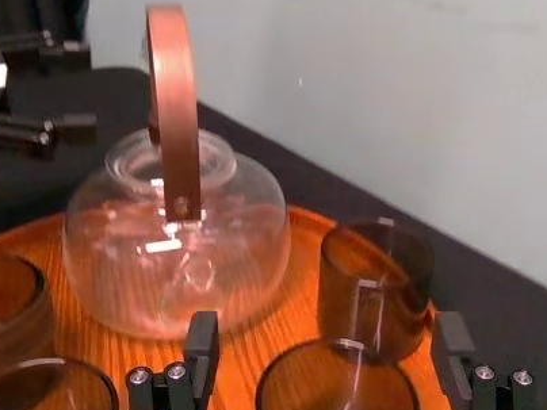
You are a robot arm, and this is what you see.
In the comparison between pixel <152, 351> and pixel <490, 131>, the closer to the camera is pixel <152, 351>.
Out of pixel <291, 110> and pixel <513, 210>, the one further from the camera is pixel <291, 110>.
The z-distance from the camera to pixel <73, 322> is 0.35 m.
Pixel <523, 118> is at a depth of 0.36 m.
